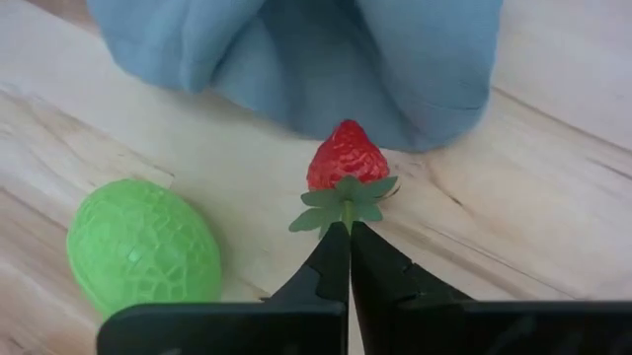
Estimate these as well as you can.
<question>Is it false that the green fruit near [143, 251] sits left of the photo's centre?</question>
<answer>no</answer>
<question>Compared with the green fruit near [143, 251], which side edge of the frame is the small red strawberry near [350, 183] closer to, left or right?</question>
<answer>right</answer>
